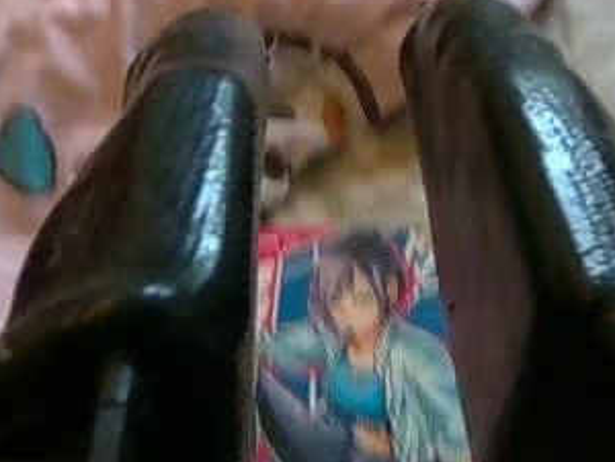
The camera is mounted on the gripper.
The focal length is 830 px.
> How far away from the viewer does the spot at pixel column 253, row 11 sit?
Looks like 43.5 cm.
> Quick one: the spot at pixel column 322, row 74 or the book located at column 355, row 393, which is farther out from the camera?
The spot at pixel column 322, row 74 sits farther back.
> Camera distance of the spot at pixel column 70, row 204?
It's roughly 7.5 cm from the lens.
